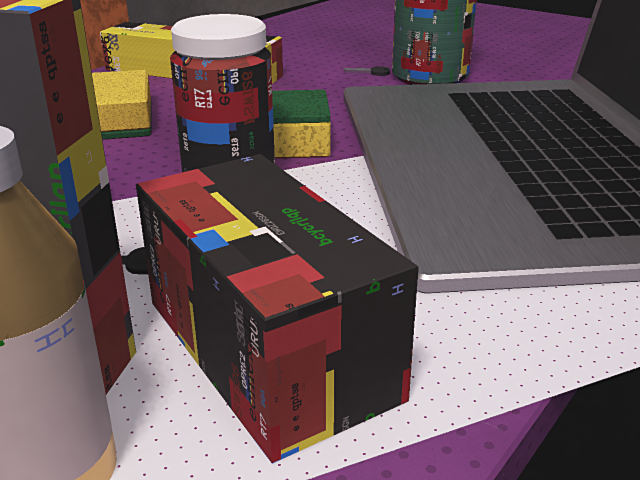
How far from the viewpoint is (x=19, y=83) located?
26.4 cm

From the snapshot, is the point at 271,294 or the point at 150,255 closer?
the point at 271,294

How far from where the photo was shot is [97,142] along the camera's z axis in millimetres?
303

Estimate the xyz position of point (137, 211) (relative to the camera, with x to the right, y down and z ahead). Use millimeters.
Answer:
(-121, -19, 493)

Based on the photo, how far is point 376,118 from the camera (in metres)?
0.610

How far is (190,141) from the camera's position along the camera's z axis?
0.487 metres

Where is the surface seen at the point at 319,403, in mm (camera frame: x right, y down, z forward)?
(0, 66, 299)

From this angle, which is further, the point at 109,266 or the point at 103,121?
the point at 103,121

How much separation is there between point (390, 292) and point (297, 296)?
0.040 m

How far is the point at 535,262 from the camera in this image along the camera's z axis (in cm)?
41.2

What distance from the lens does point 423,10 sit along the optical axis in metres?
0.679

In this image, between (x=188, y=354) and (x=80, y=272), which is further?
(x=188, y=354)

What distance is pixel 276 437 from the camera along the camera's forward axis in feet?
0.964

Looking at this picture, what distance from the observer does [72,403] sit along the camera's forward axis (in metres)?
0.261

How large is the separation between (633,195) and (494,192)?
0.089 metres

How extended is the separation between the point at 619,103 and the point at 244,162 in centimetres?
37.1

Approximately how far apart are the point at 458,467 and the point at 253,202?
0.480ft
